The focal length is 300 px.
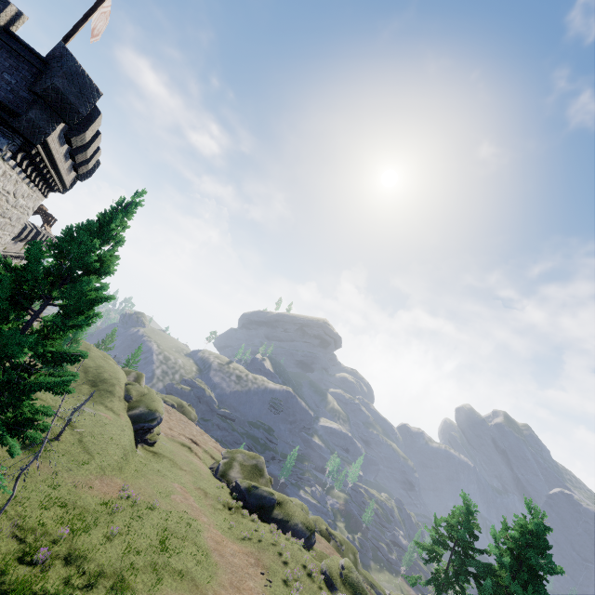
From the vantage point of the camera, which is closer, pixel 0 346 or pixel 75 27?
pixel 0 346

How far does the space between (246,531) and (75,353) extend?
27269 millimetres

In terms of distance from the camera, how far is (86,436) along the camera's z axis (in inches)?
1057

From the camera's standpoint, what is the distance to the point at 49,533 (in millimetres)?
15750

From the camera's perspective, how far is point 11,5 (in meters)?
9.42

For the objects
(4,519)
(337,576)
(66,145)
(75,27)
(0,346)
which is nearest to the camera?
(0,346)

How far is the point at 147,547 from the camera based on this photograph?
19.0 meters

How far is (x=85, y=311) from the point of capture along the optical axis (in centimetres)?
986

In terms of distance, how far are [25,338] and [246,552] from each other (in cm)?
2636

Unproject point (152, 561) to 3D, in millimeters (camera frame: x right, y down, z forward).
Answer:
(-8542, 15628, 17578)

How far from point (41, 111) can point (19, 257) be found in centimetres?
3727

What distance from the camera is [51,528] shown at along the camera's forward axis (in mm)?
16156

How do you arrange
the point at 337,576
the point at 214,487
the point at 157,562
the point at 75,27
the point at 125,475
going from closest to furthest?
the point at 75,27 < the point at 157,562 < the point at 337,576 < the point at 125,475 < the point at 214,487

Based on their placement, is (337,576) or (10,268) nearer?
(10,268)

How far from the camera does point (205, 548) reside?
22719mm

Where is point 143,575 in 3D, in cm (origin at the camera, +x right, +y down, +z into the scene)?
(-865, 1566, 1673)

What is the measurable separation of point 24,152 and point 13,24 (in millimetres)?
4003

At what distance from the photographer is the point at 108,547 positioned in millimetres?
17109

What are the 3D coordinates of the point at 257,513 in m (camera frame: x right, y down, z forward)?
(-4.47, 24.43, 33.62)

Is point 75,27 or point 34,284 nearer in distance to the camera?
point 34,284

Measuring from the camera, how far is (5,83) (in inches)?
388

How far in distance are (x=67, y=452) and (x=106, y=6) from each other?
2915 centimetres

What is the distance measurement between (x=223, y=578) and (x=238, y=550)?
4.88m
